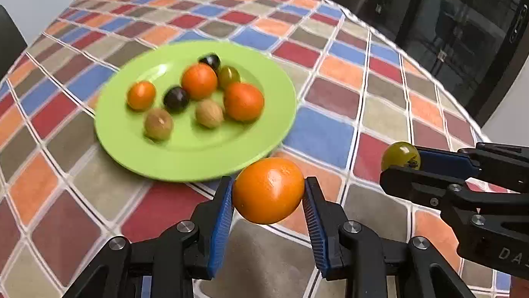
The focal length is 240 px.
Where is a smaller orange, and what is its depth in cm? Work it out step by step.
Location: (244, 100)
Opposite edges: (223, 102), (264, 102)
Span in the image = 264 − 223 = 41 px
Actual span ≈ 3.9 cm
Depth = focal length × actual span / span in the image = 240 × 3.9 / 41 = 22.8 cm
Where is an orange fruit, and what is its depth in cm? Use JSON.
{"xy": [267, 190], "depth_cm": 10.5}
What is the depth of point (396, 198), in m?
0.198
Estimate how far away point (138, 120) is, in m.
0.216
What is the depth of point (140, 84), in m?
0.217
